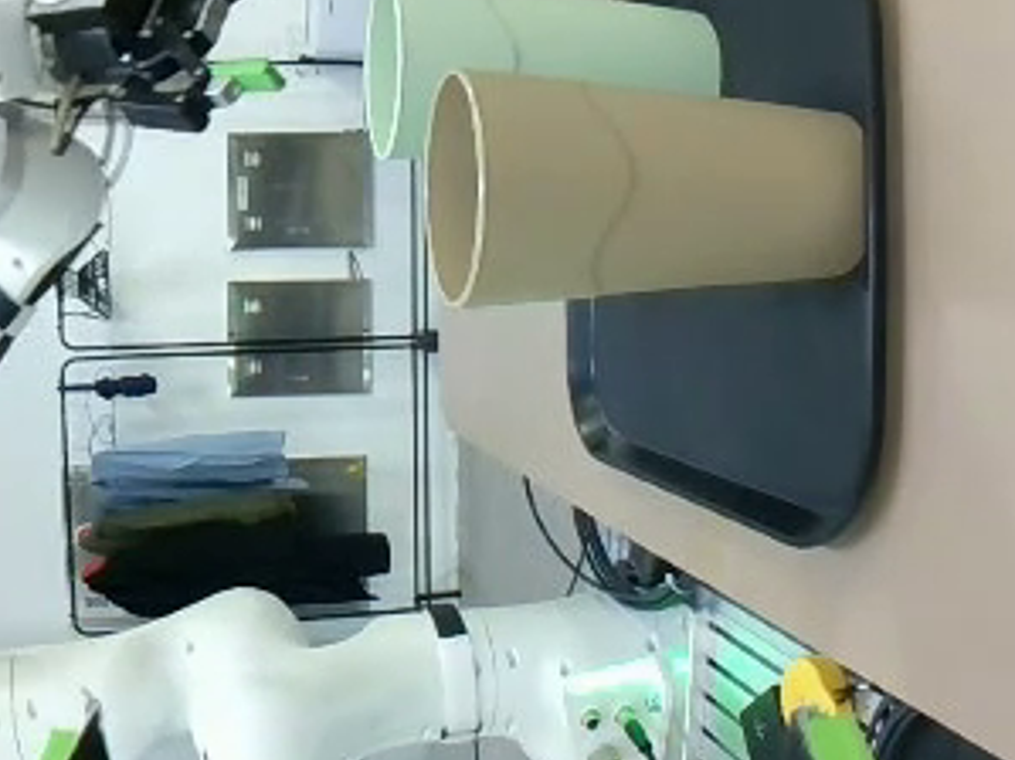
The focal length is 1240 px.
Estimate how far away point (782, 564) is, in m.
0.526
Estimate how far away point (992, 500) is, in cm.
38.2
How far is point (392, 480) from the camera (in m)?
4.589
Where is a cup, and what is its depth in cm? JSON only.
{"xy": [571, 188], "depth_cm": 40.2}
